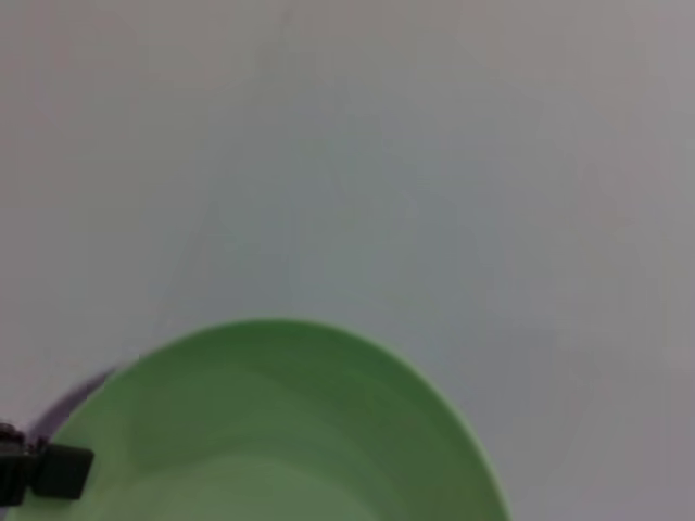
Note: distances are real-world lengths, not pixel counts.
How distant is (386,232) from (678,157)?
0.805 feet

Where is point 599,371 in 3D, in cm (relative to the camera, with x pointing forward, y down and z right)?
(49.8, 8.3, 18.4)

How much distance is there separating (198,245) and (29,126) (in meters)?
0.169

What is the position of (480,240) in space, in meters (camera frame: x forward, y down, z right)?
(0.518, -0.017, 0.099)

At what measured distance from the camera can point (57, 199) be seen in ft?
1.703

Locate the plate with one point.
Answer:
(283,435)

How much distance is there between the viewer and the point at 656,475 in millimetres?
481

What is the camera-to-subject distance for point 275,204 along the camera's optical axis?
52.1 centimetres

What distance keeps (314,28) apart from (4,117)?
0.260m

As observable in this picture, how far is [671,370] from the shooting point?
1.638ft

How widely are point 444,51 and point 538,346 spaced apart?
0.255 m

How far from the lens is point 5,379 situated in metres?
0.488

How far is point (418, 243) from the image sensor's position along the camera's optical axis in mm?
516

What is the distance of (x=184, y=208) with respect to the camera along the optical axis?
0.519 meters

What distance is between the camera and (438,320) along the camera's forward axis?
1.646 ft
